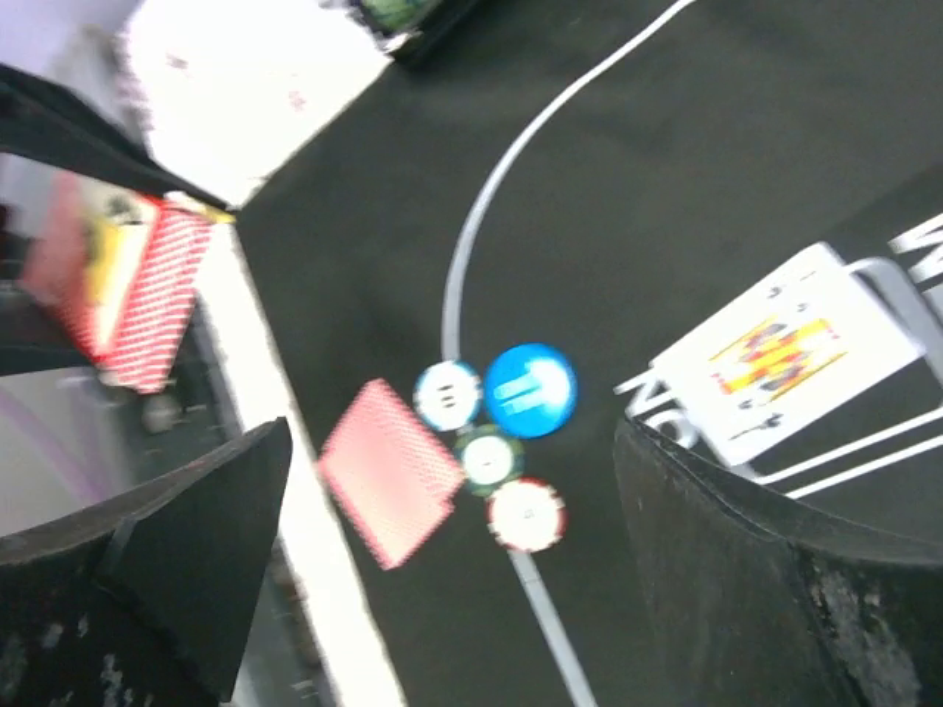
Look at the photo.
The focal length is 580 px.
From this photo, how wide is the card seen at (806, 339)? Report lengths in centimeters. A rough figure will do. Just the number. 6
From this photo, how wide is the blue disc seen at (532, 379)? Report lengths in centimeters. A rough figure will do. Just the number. 5
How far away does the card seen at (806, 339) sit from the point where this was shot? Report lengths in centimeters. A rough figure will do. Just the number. 26
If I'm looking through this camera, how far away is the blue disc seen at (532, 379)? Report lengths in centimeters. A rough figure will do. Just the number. 31
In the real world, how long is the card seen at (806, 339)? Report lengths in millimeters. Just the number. 92
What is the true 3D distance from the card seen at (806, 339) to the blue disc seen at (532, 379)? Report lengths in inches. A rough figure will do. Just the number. 5
